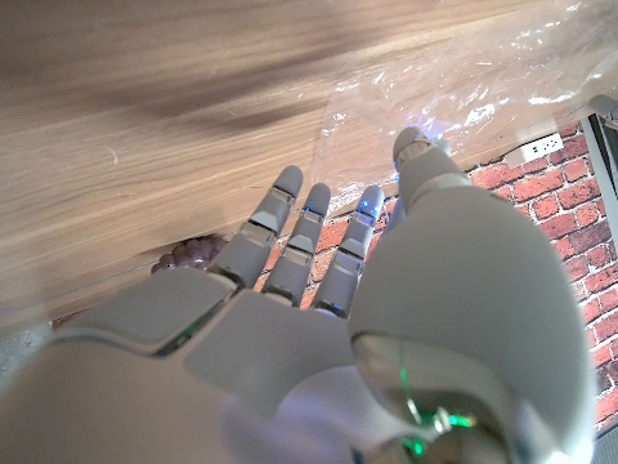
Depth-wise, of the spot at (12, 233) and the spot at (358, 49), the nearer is the spot at (358, 49).
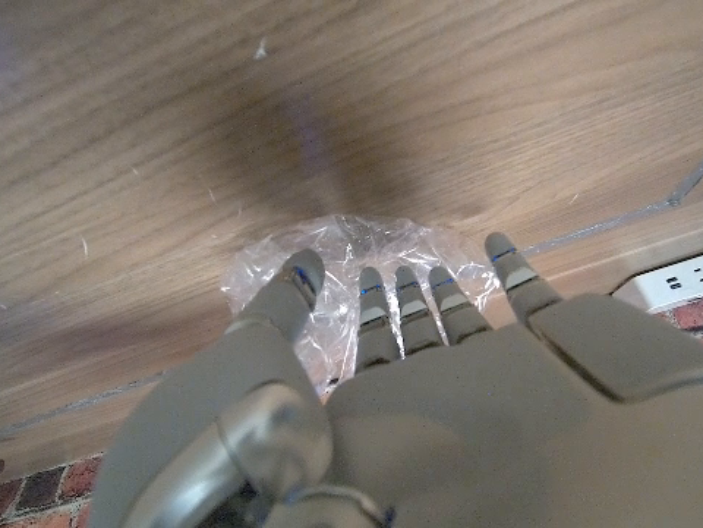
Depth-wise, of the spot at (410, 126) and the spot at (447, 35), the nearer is the spot at (447, 35).
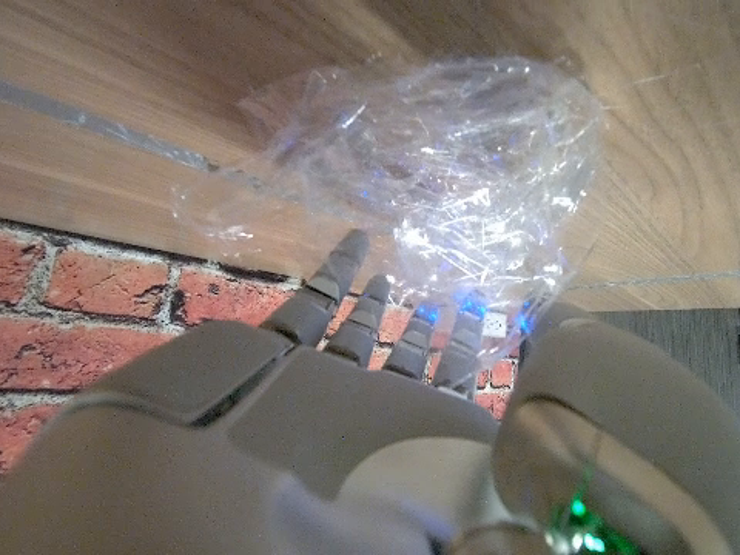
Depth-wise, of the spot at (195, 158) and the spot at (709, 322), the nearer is the spot at (195, 158).
